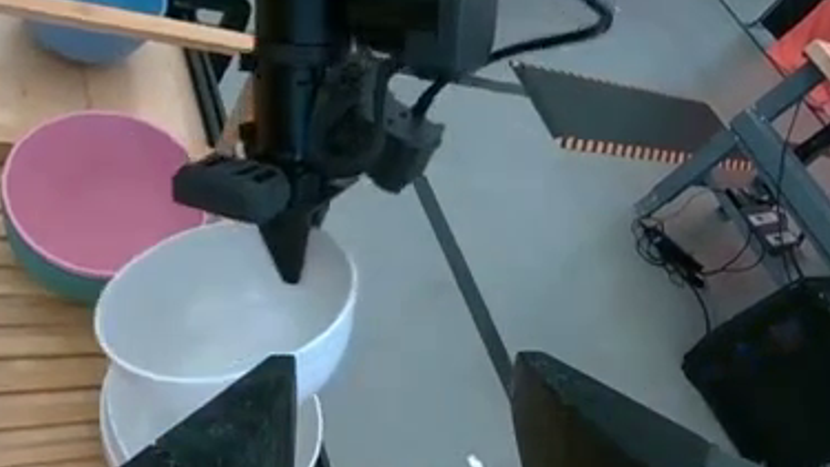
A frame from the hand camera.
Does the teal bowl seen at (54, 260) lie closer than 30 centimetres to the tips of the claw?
no
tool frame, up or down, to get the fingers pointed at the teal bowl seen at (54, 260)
down
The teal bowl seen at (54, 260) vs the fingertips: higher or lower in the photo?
higher
